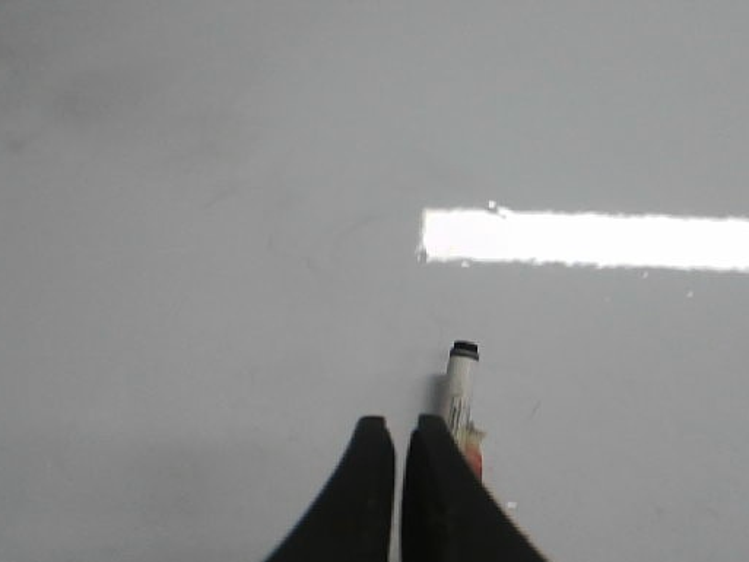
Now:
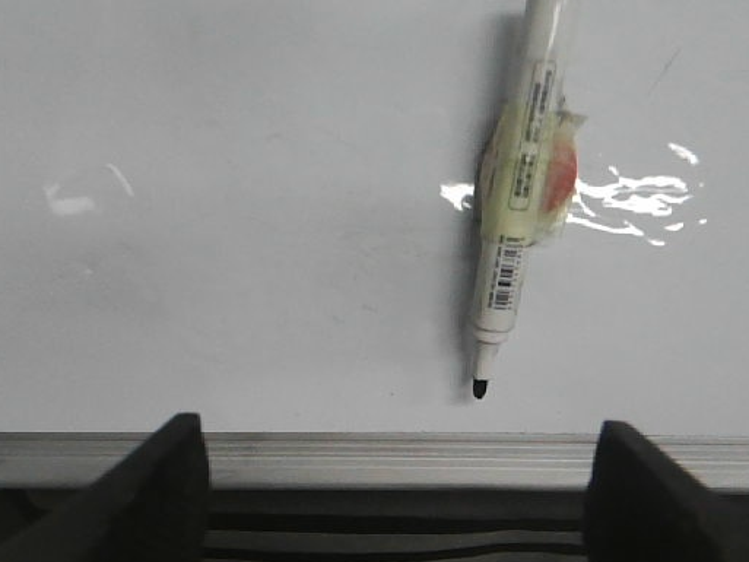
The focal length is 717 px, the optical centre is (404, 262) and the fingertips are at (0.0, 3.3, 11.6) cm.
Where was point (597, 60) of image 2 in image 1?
[491, 403]
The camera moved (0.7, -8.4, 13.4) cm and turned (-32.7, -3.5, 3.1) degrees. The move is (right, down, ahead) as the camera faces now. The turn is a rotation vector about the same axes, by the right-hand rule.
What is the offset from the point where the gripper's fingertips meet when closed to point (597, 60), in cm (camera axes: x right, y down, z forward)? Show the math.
Same point in image 1: (491, 403)
Lens distortion: small
With the camera's turn undone = (491, 403) rotated by (32.7, 3.5, -3.1) degrees = (540, -29)
Disparity in y = -29 − 60 = -89 px
Pixels from centre = -29 − 262 = -291 px
Depth = (focal length × move down − pixels from centre × move ahead) ÷ disparity = (717 × (-8.4) − (-291) × 13.4) ÷ (-89) = (-6022.8 − (-3899.4)) ÷ (-89) = -2123.4 ÷ (-89) = 23.9 cm
Right of the camera = (x − centre x) × depth ÷ focal length = (597 − 404) × 23.9 ÷ 717 = 6.4 cm
Down from the camera = (y − centre y) × depth ÷ focal length = (60 − 262) × 23.9 ÷ 717 = -6.7 cm
From the fingertips = (right, down, depth) − fingertips = (6.4, -6.7, 23.9) − (0.0, 3.3, 11.6) = (6.4, -10.0, 12.3) cm
Between the fingers? no
